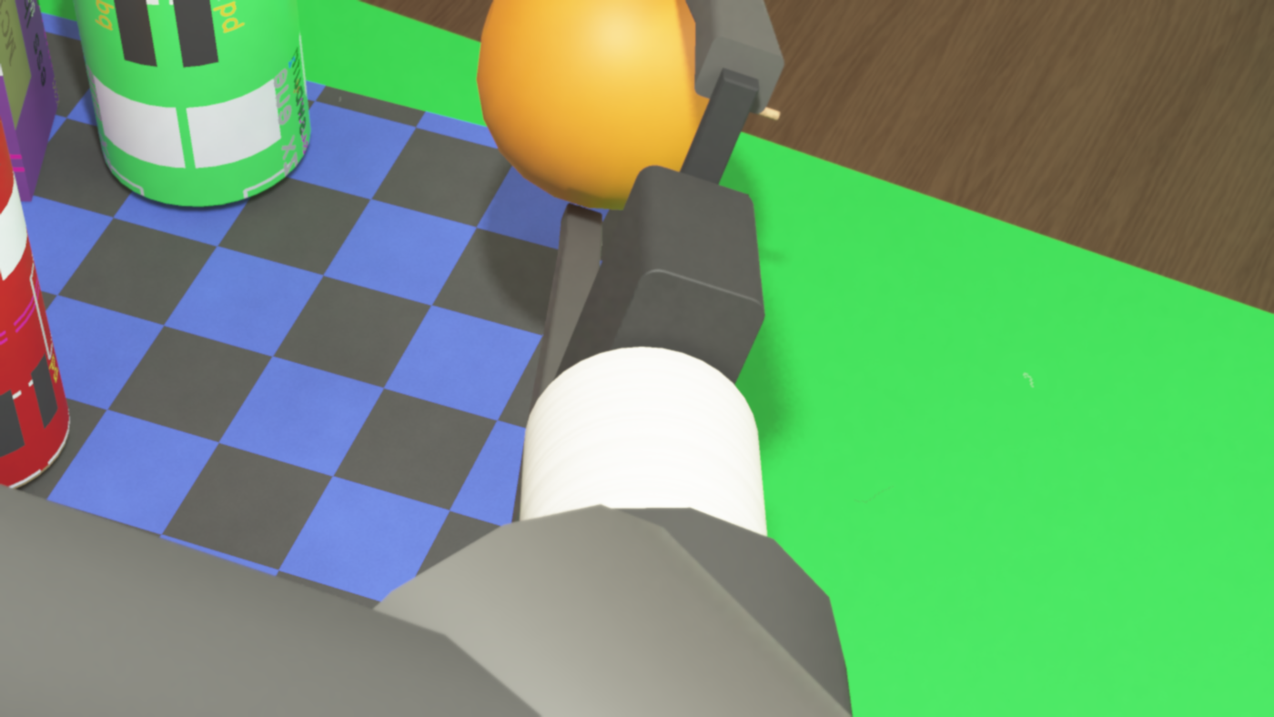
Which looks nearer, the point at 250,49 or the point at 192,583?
the point at 192,583

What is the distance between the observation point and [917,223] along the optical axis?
2.747 feet

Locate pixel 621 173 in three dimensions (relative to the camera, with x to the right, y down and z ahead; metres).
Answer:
(-0.004, -0.049, 0.661)

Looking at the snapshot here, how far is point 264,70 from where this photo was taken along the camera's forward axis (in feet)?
2.63

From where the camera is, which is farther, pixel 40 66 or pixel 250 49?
pixel 40 66

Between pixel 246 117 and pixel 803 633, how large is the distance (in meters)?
0.43

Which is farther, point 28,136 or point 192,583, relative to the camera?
point 28,136

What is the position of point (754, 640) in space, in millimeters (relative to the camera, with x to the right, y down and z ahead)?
(19, 45, 402)

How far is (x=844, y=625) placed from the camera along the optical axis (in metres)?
0.72

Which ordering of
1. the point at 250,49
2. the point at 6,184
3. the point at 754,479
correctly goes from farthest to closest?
the point at 250,49, the point at 6,184, the point at 754,479

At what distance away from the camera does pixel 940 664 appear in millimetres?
715

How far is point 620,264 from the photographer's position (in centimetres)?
53.3

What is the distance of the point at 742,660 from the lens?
388 mm

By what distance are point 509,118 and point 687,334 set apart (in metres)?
0.17

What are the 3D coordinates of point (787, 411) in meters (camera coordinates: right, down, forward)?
(0.047, 0.017, 0.780)

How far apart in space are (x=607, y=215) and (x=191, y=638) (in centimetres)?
49.6

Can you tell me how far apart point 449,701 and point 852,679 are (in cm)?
36.0

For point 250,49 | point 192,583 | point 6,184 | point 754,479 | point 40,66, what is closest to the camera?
point 192,583

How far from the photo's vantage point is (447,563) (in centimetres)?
39.0

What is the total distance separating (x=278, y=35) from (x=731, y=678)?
461mm

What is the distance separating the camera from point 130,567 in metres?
0.36

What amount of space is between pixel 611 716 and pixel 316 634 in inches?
1.80

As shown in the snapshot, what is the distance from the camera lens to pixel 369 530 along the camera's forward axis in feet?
2.44
